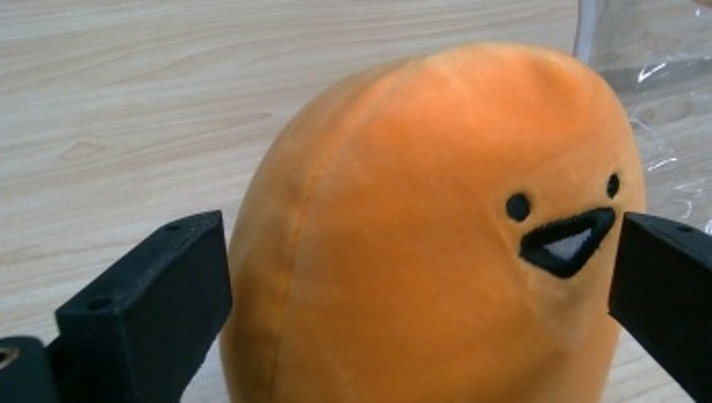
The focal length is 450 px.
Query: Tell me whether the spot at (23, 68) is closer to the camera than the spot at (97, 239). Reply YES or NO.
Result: NO
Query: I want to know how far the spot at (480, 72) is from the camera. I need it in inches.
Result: 3.3 inches
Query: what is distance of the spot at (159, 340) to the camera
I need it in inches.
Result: 2.8 inches
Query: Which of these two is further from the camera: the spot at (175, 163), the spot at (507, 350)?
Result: the spot at (175, 163)
